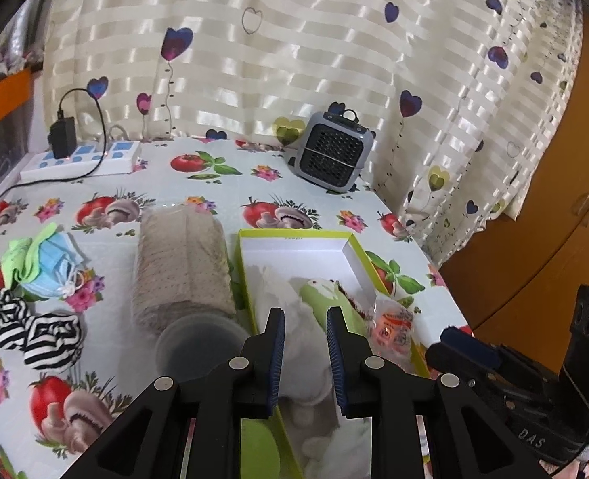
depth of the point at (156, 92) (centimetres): 35.8
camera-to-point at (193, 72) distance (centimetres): 34.7
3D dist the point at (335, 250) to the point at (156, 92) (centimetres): 43.4
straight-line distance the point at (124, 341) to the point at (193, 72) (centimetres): 42.9
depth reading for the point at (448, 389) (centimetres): 5.6
